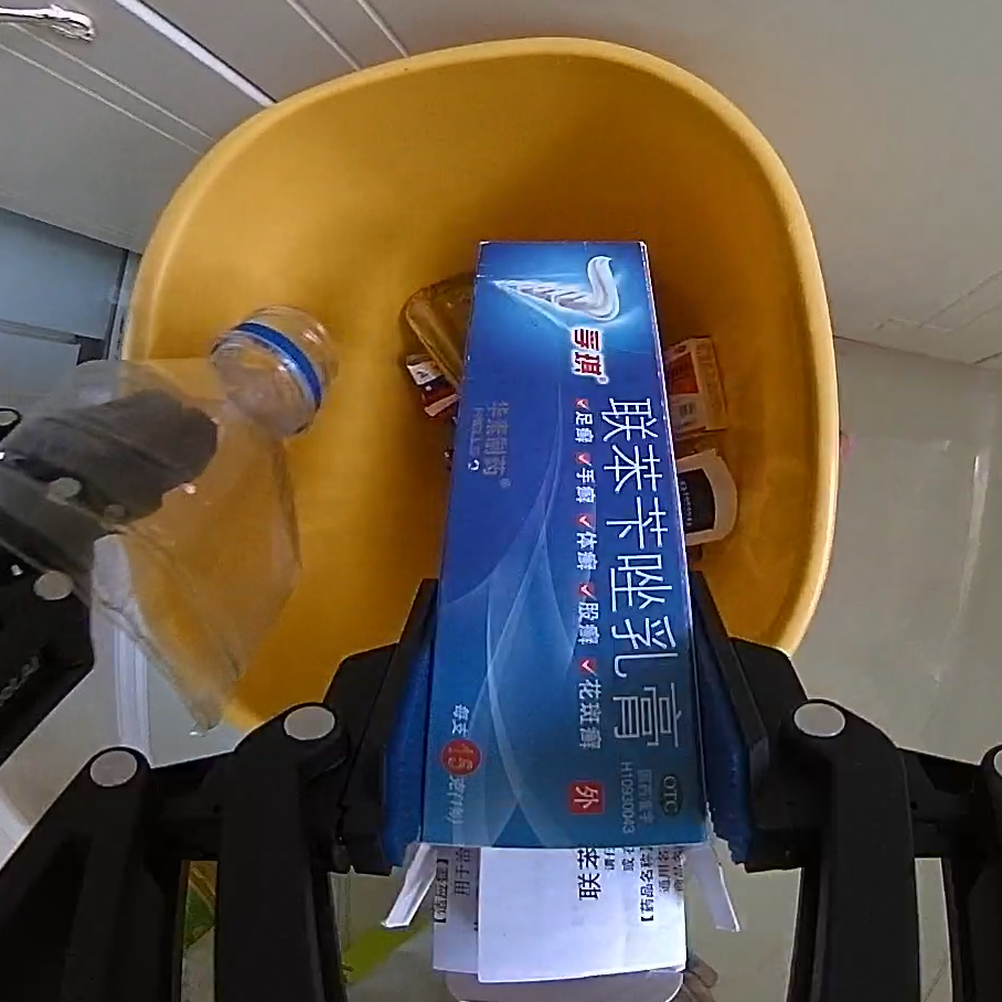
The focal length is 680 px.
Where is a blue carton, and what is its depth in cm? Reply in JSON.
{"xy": [561, 684], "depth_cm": 9.3}
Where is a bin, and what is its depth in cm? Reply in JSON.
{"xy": [364, 191], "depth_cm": 24.8}
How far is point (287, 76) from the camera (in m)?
0.226
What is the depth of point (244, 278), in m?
0.235
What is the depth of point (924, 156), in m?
0.205
